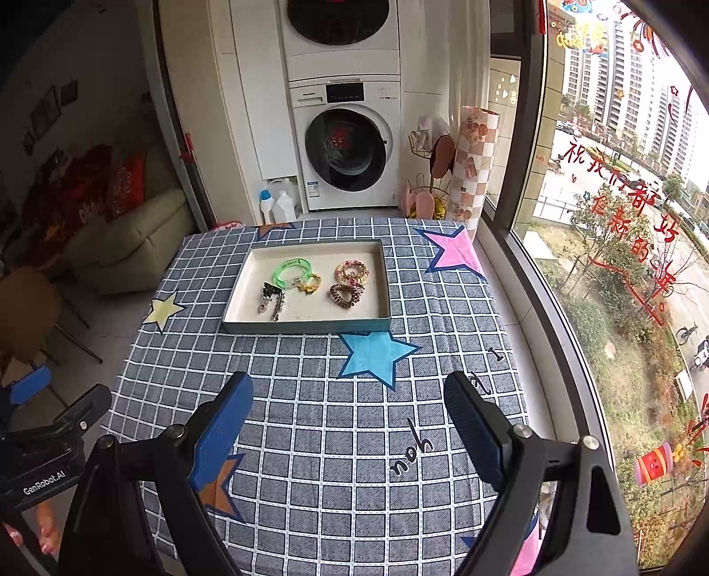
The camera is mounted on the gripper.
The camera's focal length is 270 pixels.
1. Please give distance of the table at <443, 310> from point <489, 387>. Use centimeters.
16.1
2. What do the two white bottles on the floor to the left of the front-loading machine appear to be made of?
They appear to be plastic.
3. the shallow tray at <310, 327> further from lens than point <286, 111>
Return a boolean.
False
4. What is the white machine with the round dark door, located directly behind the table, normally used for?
It is normally used for washing clothes and other laundry.
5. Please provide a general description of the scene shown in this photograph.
Two dark robot gripper arms extend over a table covered with a grey and white checked cloth decorated with colourful stars. Several small looped accessories rest in a shallow container on the table. Household appliances stand against the far wall, and a large window on the right overlooks trees, a road and tall buildings.
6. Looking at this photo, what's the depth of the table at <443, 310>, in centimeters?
46.5
